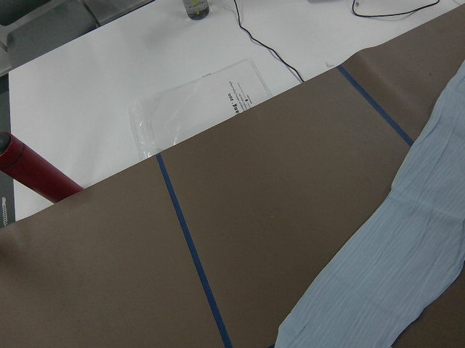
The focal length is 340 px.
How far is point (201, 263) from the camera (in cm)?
53.6
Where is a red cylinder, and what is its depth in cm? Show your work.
Pixel: (19, 161)
Opposite edges: (24, 184), (43, 158)
Size in pixels = √((43 - 24)² + (184 - 158)²) = 32 px
Real size ≈ 5.9 cm
Distance = focal length × real size / size in pixels = 340 × 5.9 / 32 = 62.7 cm
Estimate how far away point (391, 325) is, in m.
0.438
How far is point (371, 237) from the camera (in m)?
0.498
